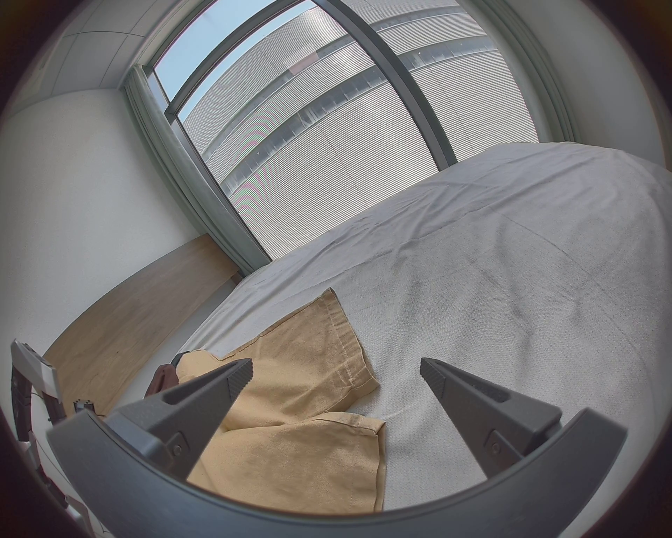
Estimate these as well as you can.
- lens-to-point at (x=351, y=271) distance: 15.7 inches
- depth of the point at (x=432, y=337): 6.4 inches
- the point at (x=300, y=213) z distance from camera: 46.8 inches
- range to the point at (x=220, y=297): 43.7 inches
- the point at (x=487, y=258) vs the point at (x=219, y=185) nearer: The point at (x=487, y=258)
